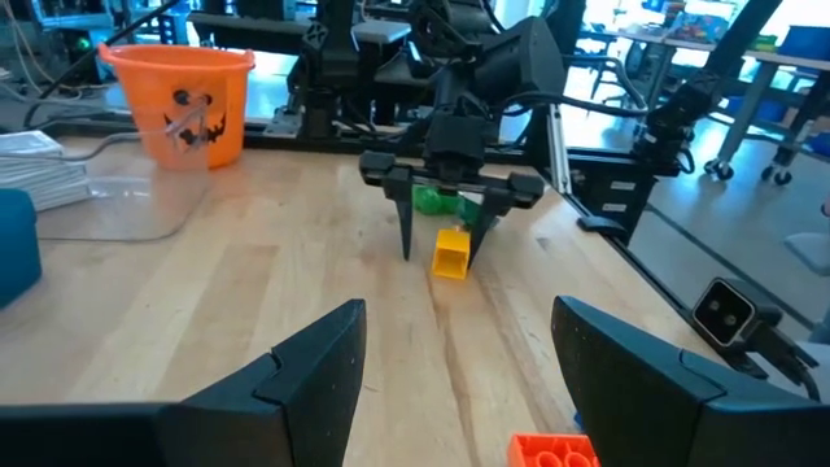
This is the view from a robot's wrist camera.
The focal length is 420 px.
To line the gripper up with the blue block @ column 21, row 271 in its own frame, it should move 297 mm left and 70 mm down.
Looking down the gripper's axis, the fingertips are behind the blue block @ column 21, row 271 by 176 mm.
